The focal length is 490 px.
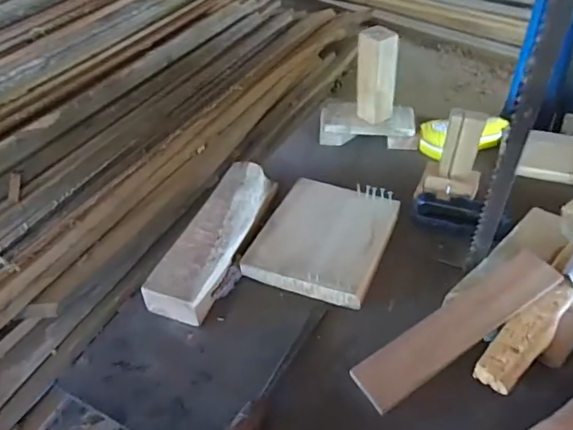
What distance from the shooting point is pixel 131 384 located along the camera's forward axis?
18.80 inches

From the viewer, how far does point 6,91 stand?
1188 mm

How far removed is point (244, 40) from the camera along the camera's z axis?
1.74 m

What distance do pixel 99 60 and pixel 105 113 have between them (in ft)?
0.46

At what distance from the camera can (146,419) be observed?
1.501ft

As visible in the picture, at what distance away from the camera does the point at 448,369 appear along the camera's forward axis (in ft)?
1.50

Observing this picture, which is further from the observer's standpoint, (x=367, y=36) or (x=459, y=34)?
(x=459, y=34)

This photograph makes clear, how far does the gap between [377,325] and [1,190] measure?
3.428 ft

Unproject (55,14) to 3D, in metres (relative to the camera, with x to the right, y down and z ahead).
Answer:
(-0.645, -0.559, 1.374)

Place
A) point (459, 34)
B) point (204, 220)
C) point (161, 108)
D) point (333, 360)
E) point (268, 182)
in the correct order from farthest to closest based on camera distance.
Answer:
point (459, 34), point (161, 108), point (268, 182), point (204, 220), point (333, 360)

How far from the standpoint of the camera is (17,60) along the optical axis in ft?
3.92

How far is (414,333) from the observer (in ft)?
1.61

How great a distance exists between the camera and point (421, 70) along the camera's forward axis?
224.0 centimetres

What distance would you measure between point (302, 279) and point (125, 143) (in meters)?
1.02

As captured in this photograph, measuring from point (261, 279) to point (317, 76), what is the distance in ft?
5.16

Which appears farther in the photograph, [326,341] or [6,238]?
[6,238]

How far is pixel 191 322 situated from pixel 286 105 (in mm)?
1437

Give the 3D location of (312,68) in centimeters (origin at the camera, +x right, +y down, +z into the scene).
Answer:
(10.7, -59.9, 201.6)

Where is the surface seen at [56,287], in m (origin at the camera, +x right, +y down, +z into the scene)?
(-0.566, 0.179, 1.210)

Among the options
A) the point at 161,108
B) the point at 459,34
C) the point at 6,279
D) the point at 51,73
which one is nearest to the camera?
the point at 6,279

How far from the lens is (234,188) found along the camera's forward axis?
2.091 feet

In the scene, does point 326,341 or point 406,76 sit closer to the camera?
point 326,341

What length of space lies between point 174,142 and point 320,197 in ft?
3.24
